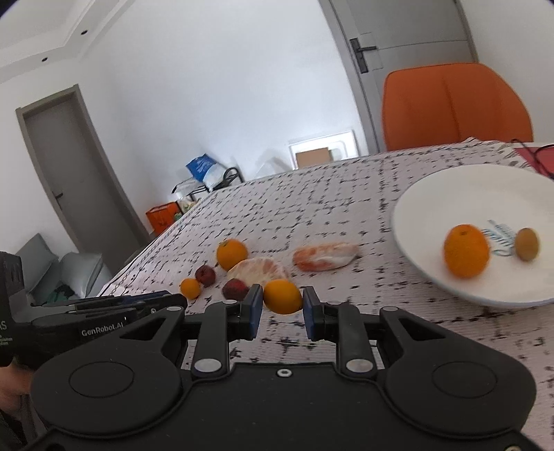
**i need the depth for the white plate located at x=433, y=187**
Depth: 239 millimeters.

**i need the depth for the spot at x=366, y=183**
Depth: 363 millimeters.

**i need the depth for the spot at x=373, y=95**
Depth: 1356 millimeters.

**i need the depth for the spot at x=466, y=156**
Depth: 319 millimeters.

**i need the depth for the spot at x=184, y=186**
Depth: 1947 millimeters.

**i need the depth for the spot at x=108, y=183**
Depth: 2193 millimeters.

